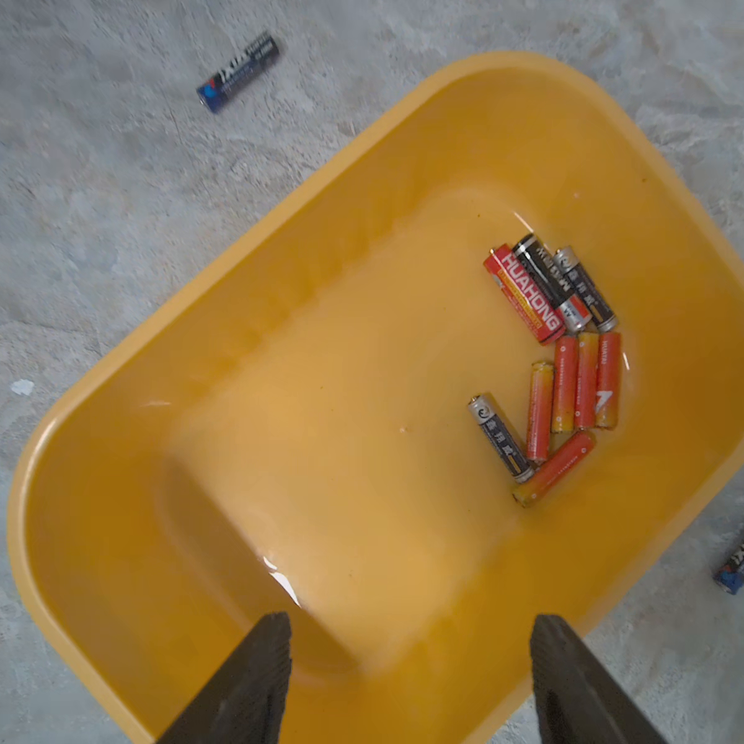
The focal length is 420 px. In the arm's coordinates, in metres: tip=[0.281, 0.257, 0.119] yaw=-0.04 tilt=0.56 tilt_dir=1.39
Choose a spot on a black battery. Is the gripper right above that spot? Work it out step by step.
Black battery: pixel (483, 409)
Spot straight below the gripper: (391, 527)
Offset right in the picture ≈ 0.043 m
Offset up in the picture ≈ 0.053 m
Picture right, in the arm's axes = (cos(yaw), sin(yaw)) = (cos(-0.04), sin(-0.04)) = (0.999, -0.040)
Picture up, in the arm's axes = (-sin(yaw), cos(yaw)) = (0.040, 0.999)
Move = offset right × picture right + offset up × picture up = 0.043 × (0.999, -0.040) + 0.053 × (0.040, 0.999) = (0.045, 0.051) m
Target = tip + move = (0.281, 0.257) + (0.045, 0.051) = (0.326, 0.308) m
Distance to move = √(0.045² + 0.051²) = 0.068 m
Lined up (within 0.02 m)? 0.068 ≥ 0.02, so no
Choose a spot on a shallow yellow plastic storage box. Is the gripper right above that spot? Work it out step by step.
Shallow yellow plastic storage box: pixel (263, 466)
Spot straight below the gripper: (391, 527)
Offset right in the picture ≈ -0.060 m
Offset up in the picture ≈ 0.027 m
Picture right, in the arm's axes = (cos(yaw), sin(yaw)) = (cos(-0.04), sin(-0.04)) = (0.999, -0.040)
Picture up, in the arm's axes = (-sin(yaw), cos(yaw)) = (0.040, 0.999)
Move = offset right × picture right + offset up × picture up = -0.060 × (0.999, -0.040) + 0.027 × (0.040, 0.999) = (-0.059, 0.029) m
Target = tip + move = (0.281, 0.257) + (-0.059, 0.029) = (0.222, 0.286) m
Distance to move = √((-0.059)² + 0.029²) = 0.066 m
Lined up (within 0.02 m)? 0.066 ≥ 0.02, so no
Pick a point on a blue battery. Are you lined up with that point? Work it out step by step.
Blue battery: pixel (731, 577)
Spot straight below the gripper: (391, 527)
Offset right in the picture ≈ 0.170 m
Offset up in the picture ≈ -0.022 m
Picture right, in the arm's axes = (cos(yaw), sin(yaw)) = (cos(-0.04), sin(-0.04)) = (0.999, -0.040)
Picture up, in the arm's axes = (-sin(yaw), cos(yaw)) = (0.040, 0.999)
Move = offset right × picture right + offset up × picture up = 0.170 × (0.999, -0.040) + (-0.022) × (0.040, 0.999) = (0.169, -0.029) m
Target = tip + move = (0.281, 0.257) + (0.169, -0.029) = (0.450, 0.228) m
Distance to move = √(0.169² + (-0.029)²) = 0.171 m
Lined up (within 0.02 m)? 0.171 ≥ 0.02, so no
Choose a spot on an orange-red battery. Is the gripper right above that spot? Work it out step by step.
Orange-red battery: pixel (582, 442)
Spot straight below the gripper: (391, 527)
Offset right in the picture ≈ 0.091 m
Offset up in the picture ≈ 0.039 m
Picture right, in the arm's axes = (cos(yaw), sin(yaw)) = (cos(-0.04), sin(-0.04)) = (0.999, -0.040)
Picture up, in the arm's axes = (-sin(yaw), cos(yaw)) = (0.040, 0.999)
Move = offset right × picture right + offset up × picture up = 0.091 × (0.999, -0.040) + 0.039 × (0.040, 0.999) = (0.092, 0.035) m
Target = tip + move = (0.281, 0.257) + (0.092, 0.035) = (0.373, 0.292) m
Distance to move = √(0.092² + 0.035²) = 0.098 m
Lined up (within 0.02 m)? 0.098 ≥ 0.02, so no
